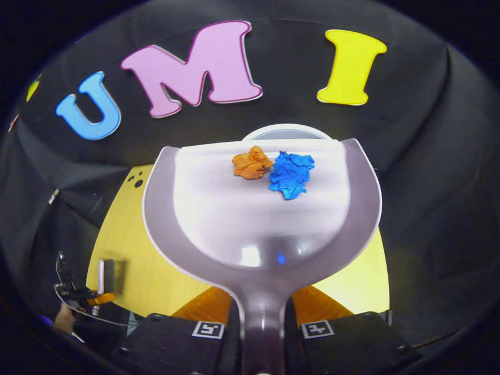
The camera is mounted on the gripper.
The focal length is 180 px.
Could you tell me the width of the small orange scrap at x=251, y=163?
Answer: It's about 3.6 centimetres across.
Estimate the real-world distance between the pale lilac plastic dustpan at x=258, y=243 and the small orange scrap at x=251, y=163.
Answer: I get 8.2 centimetres.
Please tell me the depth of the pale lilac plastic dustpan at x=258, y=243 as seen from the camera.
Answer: It's 14.6 centimetres away.
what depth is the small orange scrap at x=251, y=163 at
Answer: About 16.5 centimetres from the camera.
